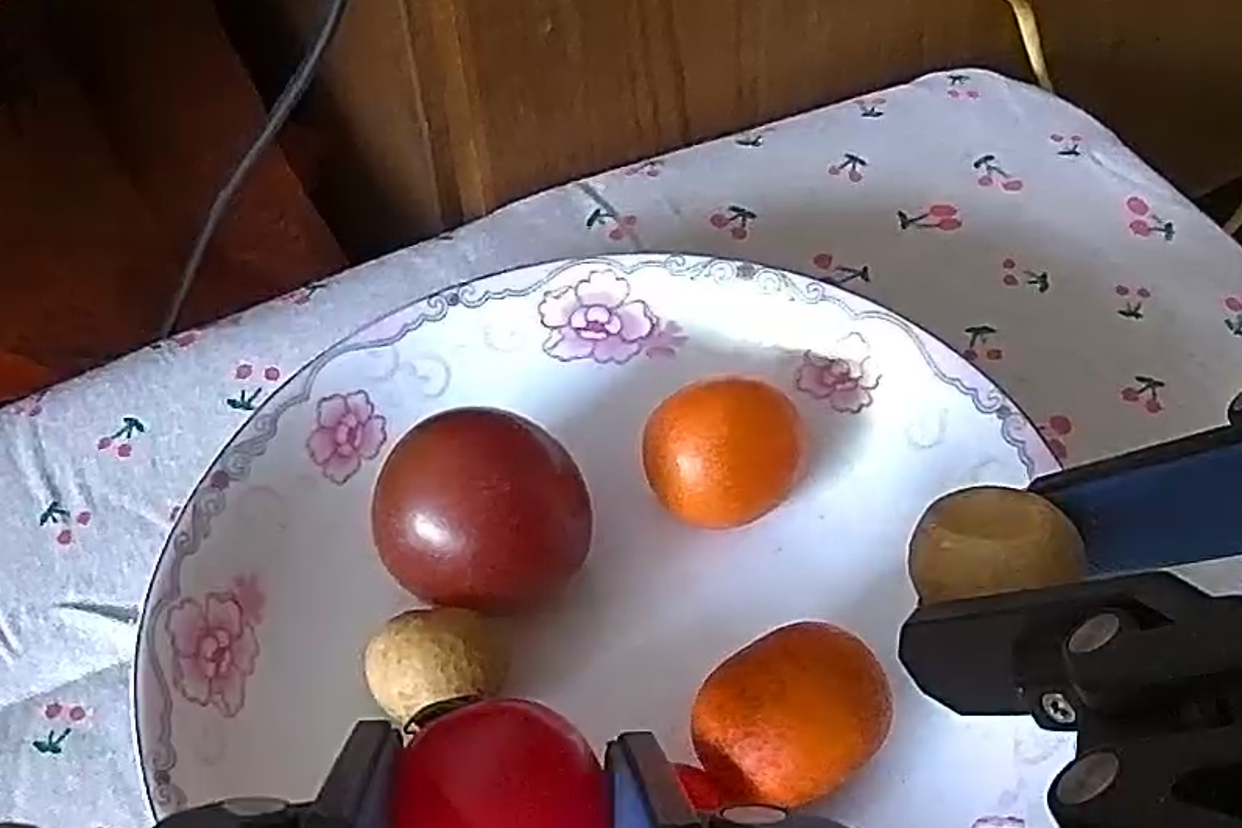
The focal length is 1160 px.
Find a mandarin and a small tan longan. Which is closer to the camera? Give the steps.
Mandarin: at (792, 711), depth: about 18.7 cm
Small tan longan: at (433, 661), depth: about 21.0 cm
Depths: 18.7 < 21.0
Closer: mandarin
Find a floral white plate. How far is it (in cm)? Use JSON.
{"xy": [253, 493], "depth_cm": 24.2}
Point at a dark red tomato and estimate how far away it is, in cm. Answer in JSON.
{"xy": [480, 509], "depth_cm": 21.7}
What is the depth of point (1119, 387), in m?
0.263
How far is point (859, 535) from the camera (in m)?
0.239
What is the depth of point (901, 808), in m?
0.199
